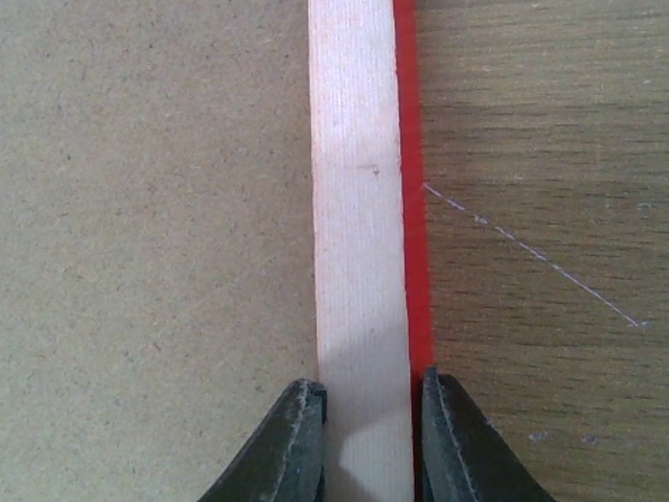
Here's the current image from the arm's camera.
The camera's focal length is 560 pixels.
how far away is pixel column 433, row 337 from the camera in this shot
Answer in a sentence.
Pixel column 433, row 337 is at a depth of 4.1 inches.
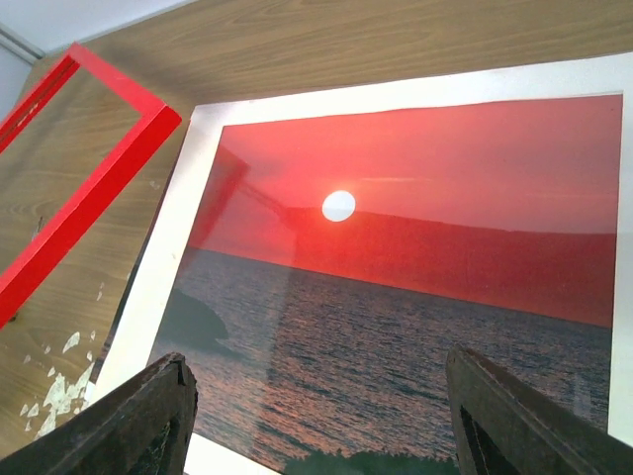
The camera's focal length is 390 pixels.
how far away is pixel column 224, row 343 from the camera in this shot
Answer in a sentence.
Pixel column 224, row 343 is at a depth of 11.4 inches.
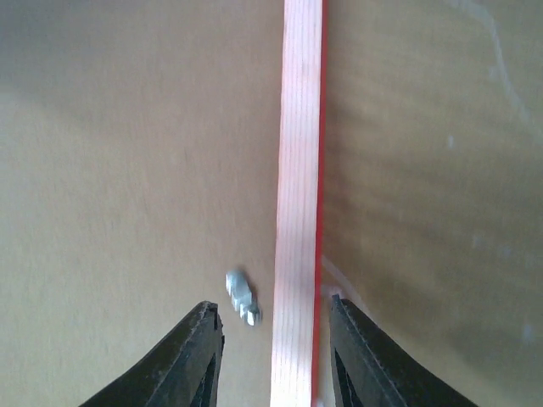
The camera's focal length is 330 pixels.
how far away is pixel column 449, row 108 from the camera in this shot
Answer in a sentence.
Pixel column 449, row 108 is at a depth of 5.3 inches.
